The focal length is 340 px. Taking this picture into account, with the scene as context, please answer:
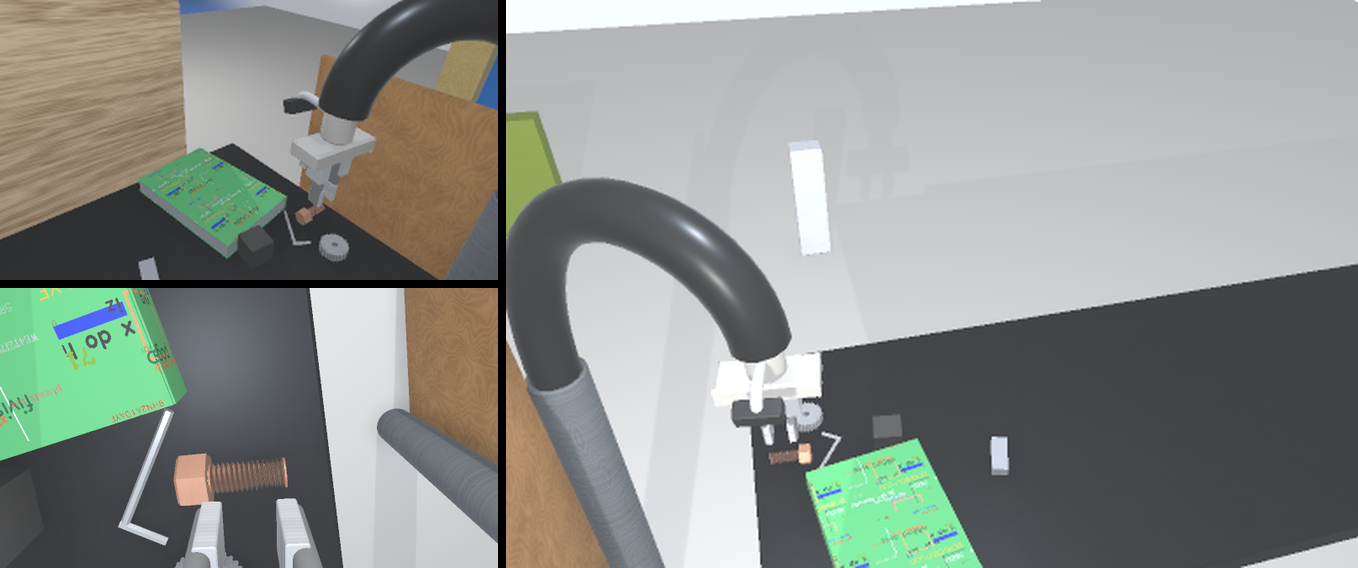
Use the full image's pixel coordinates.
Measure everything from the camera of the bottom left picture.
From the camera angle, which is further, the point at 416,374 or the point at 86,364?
the point at 416,374

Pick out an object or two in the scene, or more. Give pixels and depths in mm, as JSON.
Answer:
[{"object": "hex key", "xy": [143, 481], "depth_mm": 187}, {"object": "bolt", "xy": [211, 479], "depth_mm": 173}]

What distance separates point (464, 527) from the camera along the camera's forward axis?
0.974 m

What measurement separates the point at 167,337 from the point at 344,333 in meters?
0.729

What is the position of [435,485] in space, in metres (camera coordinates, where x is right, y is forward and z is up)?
(0.331, 0.619, -0.102)

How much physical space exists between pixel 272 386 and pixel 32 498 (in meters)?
0.149

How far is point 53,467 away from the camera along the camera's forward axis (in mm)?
191

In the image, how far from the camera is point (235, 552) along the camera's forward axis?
206mm

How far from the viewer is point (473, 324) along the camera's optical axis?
22.31 inches

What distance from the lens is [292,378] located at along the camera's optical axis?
0.572ft

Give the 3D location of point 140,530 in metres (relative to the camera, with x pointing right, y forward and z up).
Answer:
(-0.063, 0.197, -0.059)

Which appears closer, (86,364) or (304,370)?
(86,364)

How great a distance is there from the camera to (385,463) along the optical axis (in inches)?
36.23

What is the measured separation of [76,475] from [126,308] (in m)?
0.104

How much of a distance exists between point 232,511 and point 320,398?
0.081 meters

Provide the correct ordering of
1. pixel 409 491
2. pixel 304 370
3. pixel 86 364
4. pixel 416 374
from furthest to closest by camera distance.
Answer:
pixel 409 491 > pixel 416 374 > pixel 304 370 > pixel 86 364

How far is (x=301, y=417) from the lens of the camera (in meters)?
0.180

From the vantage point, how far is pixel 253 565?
0.208 meters
